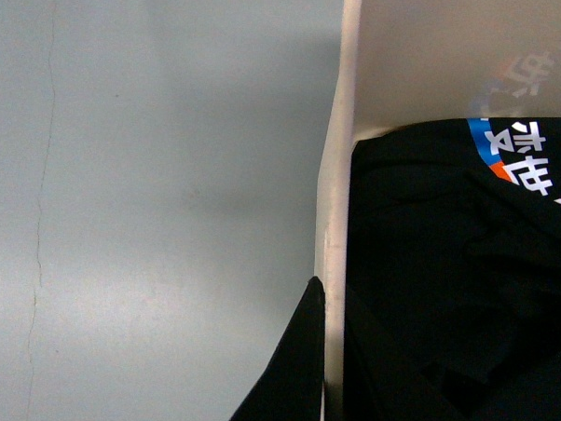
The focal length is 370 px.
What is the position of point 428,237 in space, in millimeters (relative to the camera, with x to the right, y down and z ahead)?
(97, 18, 242)

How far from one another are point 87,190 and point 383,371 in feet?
0.99

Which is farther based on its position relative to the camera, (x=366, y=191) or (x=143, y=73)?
(x=143, y=73)

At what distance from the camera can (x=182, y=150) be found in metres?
0.30

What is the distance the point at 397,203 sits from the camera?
0.25 meters

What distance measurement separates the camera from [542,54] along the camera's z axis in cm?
16.5

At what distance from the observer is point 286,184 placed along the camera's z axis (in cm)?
29.8

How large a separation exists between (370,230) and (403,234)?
2.1 cm

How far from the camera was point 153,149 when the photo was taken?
307 millimetres

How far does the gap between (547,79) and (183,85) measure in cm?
25.2

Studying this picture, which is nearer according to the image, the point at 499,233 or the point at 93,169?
the point at 499,233

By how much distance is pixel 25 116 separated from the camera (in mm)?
314

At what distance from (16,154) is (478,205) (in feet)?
1.18

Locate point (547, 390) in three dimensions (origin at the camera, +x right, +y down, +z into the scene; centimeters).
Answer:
(15.7, 10.6, 21.1)

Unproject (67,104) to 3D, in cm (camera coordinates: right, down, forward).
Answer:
(-17.8, -8.8, 31.4)

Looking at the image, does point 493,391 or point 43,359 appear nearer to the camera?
point 493,391

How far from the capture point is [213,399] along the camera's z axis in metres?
0.28

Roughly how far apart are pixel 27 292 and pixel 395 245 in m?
0.29

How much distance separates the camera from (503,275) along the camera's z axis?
0.24 m

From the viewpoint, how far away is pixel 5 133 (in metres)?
0.31

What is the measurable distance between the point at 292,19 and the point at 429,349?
0.28 metres
